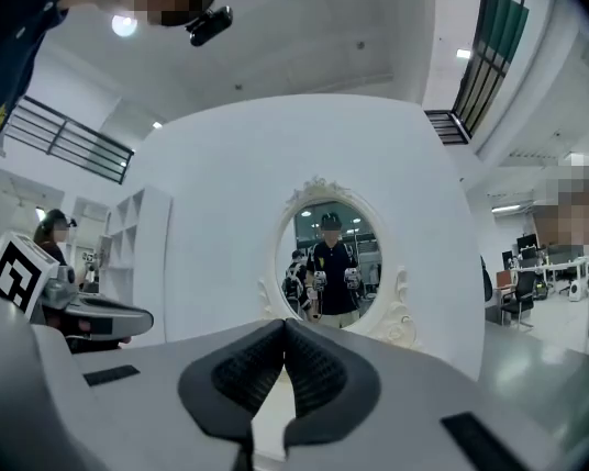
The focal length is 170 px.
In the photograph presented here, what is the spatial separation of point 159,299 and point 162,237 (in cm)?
48.0

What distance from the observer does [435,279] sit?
21.48 inches

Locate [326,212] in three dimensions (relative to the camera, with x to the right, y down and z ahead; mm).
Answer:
(152, -108, 767)

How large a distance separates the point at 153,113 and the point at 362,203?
20.364ft

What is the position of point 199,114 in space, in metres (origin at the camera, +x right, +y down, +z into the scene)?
(-1.021, -1.334, 1.418)

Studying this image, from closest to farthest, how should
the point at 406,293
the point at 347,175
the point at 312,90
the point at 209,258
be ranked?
the point at 406,293 → the point at 347,175 → the point at 209,258 → the point at 312,90

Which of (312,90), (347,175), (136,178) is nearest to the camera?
(347,175)

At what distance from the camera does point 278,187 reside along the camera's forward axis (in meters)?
0.862

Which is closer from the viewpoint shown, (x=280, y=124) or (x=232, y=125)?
(x=280, y=124)

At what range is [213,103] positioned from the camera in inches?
150.78

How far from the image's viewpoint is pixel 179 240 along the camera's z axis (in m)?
1.051

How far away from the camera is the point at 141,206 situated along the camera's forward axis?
96.4 centimetres

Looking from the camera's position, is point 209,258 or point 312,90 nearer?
point 209,258

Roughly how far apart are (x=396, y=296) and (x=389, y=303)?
3.6 cm

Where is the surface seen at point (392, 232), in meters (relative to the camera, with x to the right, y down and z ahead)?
(0.406, -0.014, 0.637)

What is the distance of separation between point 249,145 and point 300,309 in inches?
41.01

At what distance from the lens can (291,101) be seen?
3.346ft

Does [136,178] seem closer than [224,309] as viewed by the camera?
No

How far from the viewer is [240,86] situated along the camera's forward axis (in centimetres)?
352.8

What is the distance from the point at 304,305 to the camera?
2.368ft

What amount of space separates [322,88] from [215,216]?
16.664 ft

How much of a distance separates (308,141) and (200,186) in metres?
0.821

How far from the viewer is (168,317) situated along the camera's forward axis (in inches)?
37.59
